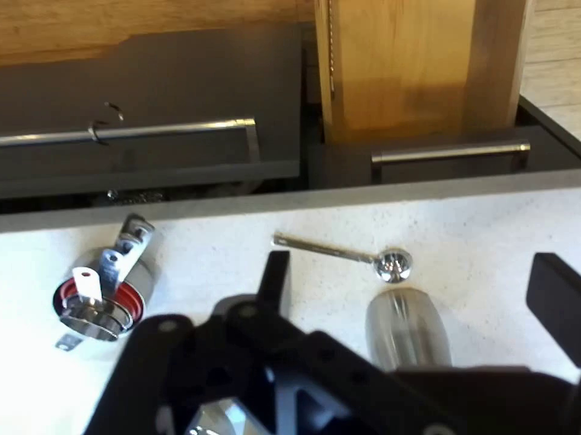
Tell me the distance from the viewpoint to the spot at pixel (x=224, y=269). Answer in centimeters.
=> 46.5cm
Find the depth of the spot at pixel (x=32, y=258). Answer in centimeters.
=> 46.5cm
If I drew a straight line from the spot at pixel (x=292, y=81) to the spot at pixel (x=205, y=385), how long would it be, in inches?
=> 25.0in
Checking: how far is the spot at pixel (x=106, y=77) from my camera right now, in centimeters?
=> 83.9cm
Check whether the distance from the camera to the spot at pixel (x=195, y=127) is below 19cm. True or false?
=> false
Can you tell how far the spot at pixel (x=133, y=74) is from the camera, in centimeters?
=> 83.0cm
